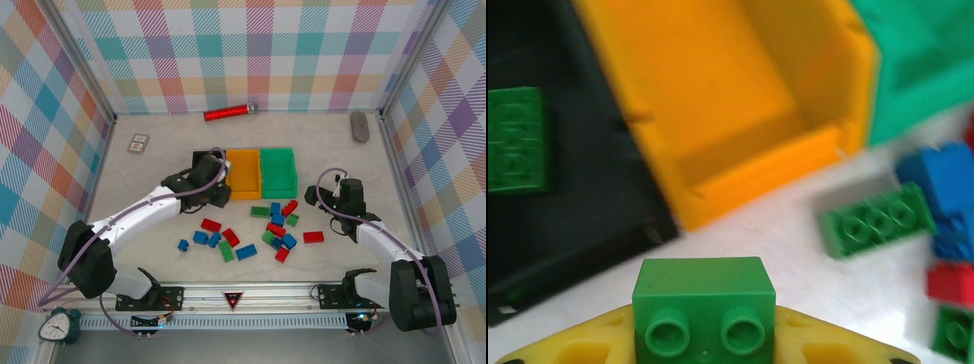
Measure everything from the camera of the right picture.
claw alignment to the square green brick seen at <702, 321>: 0.001 meters to the left, 0.013 meters up
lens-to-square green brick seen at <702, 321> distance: 0.077 meters
